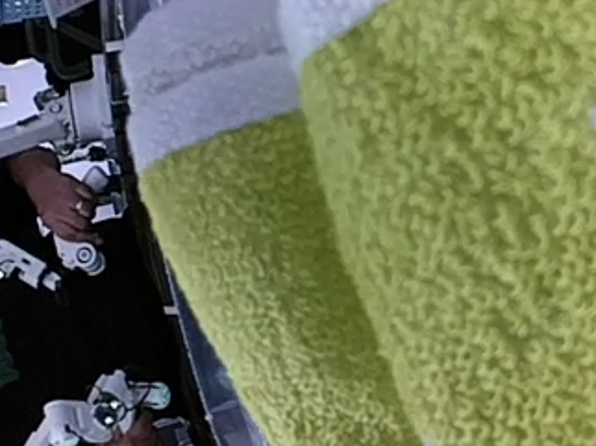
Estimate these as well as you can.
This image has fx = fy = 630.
**Question:** Is the surface at (537, 421) nearer the camera than the surface at (161, 110), or is it the reverse?
**Answer:** I'd say the surface at (537, 421).

**Question:** Guess how far the surface at (289, 406) is from the lens. Measure in centimetres.
**Answer:** Roughly 7.4cm.

**Question:** Checking: how far is the surface at (161, 110) from the surface at (452, 73)? Measure in centimetres.
**Answer:** Just about 4.4cm.

